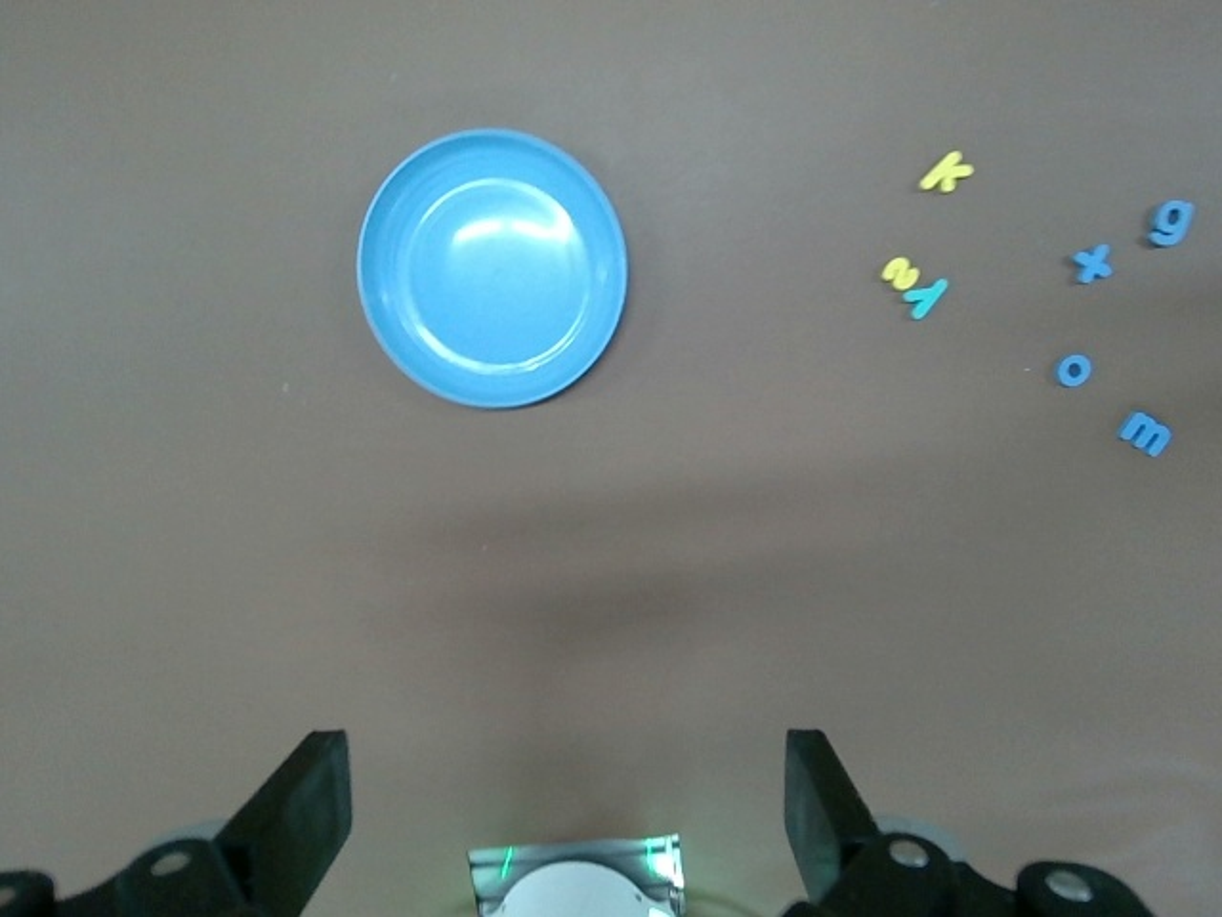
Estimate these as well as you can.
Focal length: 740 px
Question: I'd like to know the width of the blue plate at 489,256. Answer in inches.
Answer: 7.8

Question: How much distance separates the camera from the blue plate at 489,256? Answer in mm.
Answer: 557

